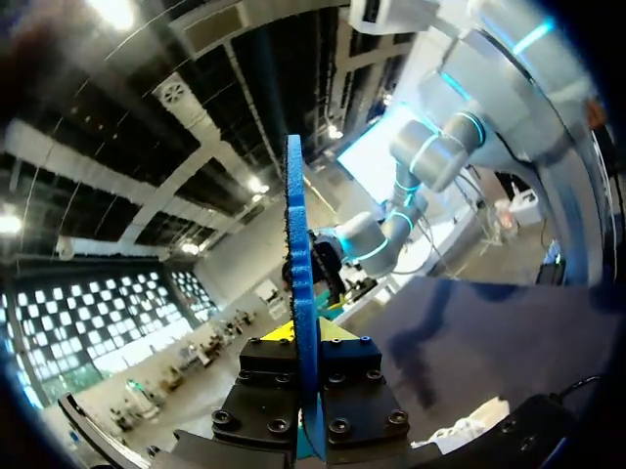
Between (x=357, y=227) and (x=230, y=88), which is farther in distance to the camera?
(x=230, y=88)

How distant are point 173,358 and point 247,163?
7.991 meters

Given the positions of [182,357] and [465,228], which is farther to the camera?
[182,357]

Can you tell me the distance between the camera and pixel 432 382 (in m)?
0.365

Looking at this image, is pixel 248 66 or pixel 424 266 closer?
pixel 424 266

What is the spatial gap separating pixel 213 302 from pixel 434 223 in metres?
9.216

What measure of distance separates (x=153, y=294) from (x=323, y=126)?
9611 millimetres

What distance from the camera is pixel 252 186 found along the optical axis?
7.552m

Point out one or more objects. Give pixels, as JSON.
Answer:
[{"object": "insole", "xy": [295, 294]}]

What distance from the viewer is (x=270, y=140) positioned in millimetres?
6217

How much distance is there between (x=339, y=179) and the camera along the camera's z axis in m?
7.511

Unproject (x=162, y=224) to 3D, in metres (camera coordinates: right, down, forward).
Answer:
(-5.255, -0.544, 5.965)

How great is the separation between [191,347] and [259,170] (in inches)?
300.63

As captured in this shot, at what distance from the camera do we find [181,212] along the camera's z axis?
19.873 ft

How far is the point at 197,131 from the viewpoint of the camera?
164.80 inches

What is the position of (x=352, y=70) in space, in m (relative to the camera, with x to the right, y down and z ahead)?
(1.335, -5.434, 4.913)

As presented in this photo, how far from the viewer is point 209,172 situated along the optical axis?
5.851m

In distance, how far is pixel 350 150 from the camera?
6.384 feet
